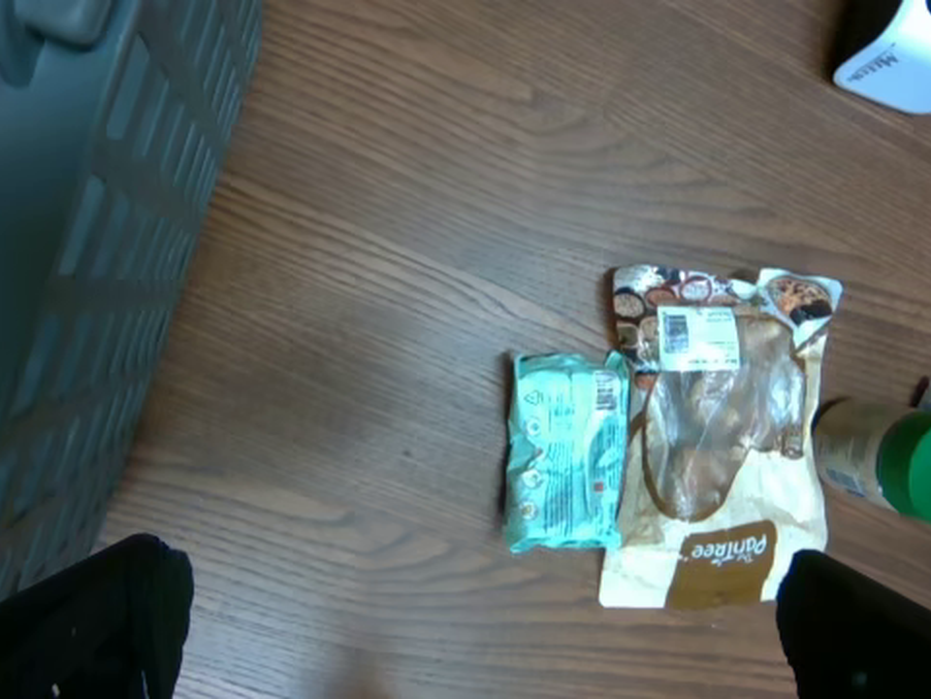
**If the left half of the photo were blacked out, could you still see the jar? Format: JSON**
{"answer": "yes"}

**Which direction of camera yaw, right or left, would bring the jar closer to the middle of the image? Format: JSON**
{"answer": "right"}

